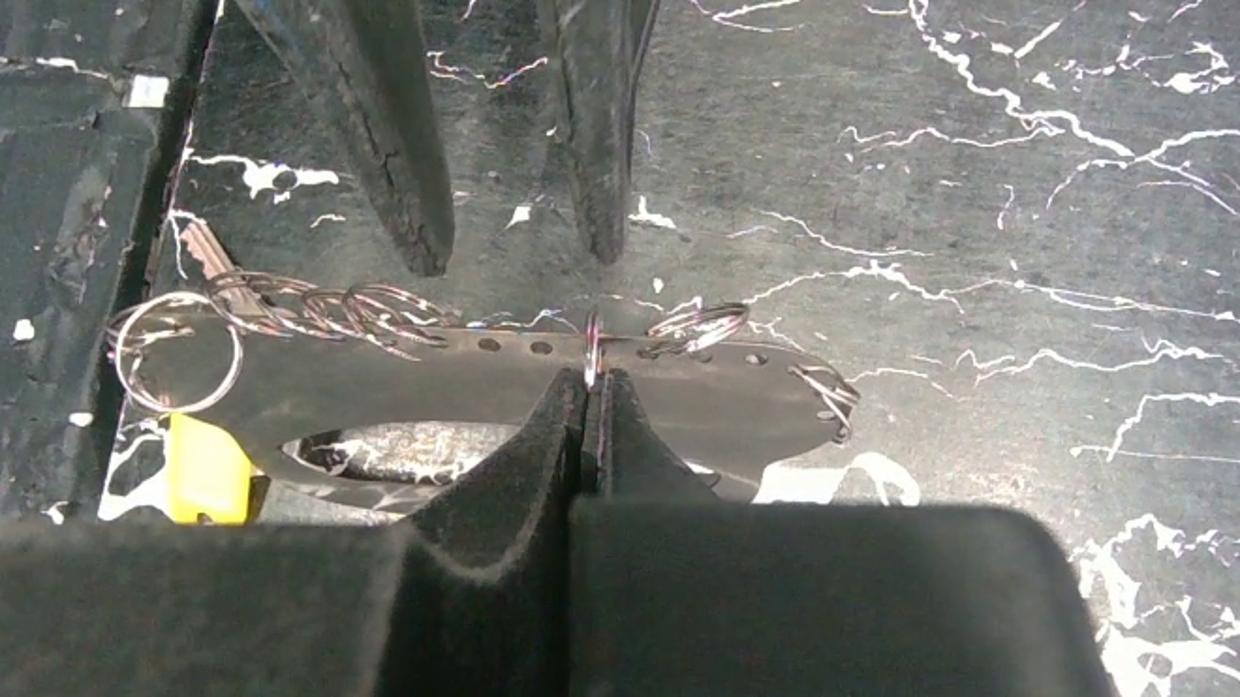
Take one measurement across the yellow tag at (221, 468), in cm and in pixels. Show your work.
True size ≈ 2.0 cm
Edge pixels: (166, 468), (252, 468)
Size in pixels = 252 - 166 = 86 px
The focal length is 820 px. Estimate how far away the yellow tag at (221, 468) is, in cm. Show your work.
Depth = focal length × true size / size in pixels = 820 × 2.0 / 86 = 19.1 cm
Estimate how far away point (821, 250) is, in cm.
22.8
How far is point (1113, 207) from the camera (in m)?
0.231
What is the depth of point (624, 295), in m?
0.225
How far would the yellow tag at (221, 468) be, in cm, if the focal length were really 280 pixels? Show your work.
Depth = focal length × true size / size in pixels = 280 × 2.0 / 86 = 6.5 cm
